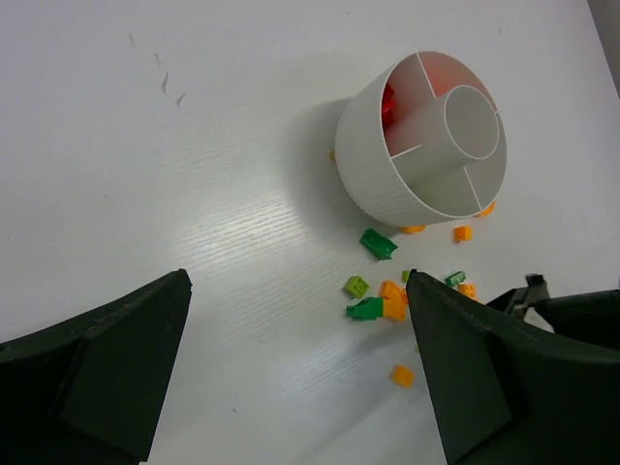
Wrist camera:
Give the 3D distance separating pixel <482, 223> and pixel <168, 114>. (Unit: inches) Just the number.
=> 15
Tell me: pixel <168, 114> or pixel <482, 223>, which is nearer the camera?
=> pixel <168, 114>
Compute the depth of pixel <206, 423> in camera coordinates. (Unit: inches) Just the number.
=> 12
